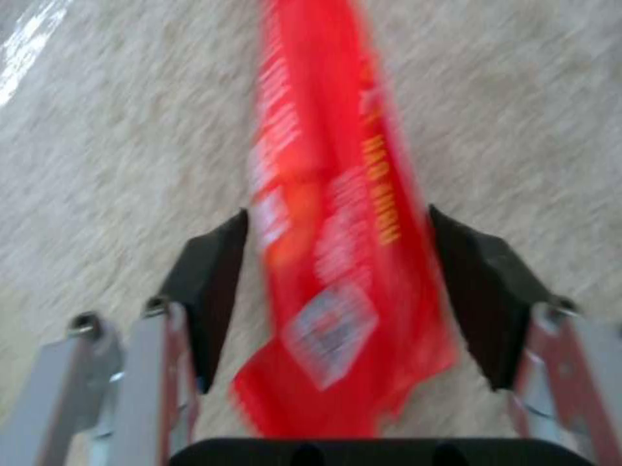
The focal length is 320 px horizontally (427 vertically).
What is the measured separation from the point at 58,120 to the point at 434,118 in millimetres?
218

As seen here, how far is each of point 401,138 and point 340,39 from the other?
0.127 ft

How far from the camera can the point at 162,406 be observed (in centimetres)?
5.9

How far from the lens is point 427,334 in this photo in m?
0.109

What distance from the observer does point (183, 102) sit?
0.167m

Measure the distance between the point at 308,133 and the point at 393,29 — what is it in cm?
6.4

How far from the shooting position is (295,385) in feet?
0.349

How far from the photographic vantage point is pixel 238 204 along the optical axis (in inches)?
5.70

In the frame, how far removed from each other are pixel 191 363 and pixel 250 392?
3.6cm

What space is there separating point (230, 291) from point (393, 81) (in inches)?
3.69

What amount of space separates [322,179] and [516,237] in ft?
0.228

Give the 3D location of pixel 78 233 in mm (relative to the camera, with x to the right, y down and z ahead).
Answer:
(-128, 0, 170)

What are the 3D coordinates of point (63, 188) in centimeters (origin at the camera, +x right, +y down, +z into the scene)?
(-14.4, -1.9, 18.1)

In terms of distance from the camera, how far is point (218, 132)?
0.156m

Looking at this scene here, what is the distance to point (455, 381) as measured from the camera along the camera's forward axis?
0.359ft

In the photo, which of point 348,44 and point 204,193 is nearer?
point 348,44

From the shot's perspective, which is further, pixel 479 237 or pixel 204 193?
pixel 204 193

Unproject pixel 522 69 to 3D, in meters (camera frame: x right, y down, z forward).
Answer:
(0.080, -0.047, 0.120)

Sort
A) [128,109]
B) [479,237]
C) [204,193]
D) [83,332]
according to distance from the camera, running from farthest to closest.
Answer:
[128,109] → [204,193] → [479,237] → [83,332]

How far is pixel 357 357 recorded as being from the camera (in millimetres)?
104

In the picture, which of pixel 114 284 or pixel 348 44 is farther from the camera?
pixel 114 284

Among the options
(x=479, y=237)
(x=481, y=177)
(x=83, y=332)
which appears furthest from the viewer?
(x=481, y=177)

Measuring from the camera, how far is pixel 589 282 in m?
0.101
